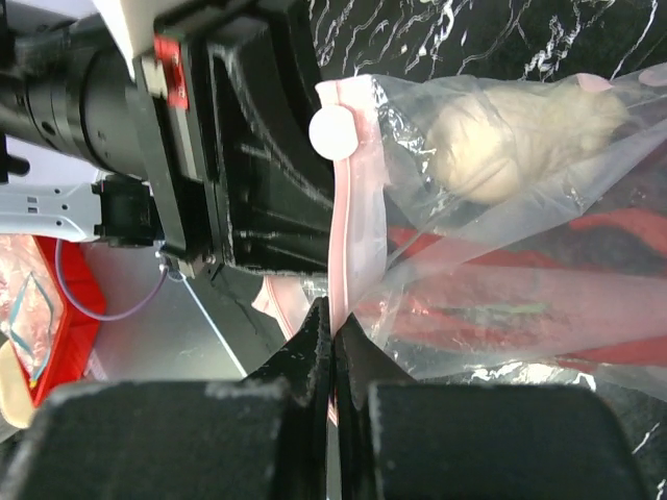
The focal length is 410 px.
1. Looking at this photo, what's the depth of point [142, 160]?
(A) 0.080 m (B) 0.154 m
B
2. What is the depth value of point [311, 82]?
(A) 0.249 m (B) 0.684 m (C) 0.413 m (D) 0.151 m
D
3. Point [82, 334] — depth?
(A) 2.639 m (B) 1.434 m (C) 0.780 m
C
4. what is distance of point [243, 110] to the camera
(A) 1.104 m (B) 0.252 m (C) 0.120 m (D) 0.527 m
C
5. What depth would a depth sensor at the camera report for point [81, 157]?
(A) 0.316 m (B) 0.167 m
B
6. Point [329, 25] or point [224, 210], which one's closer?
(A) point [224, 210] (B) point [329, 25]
A
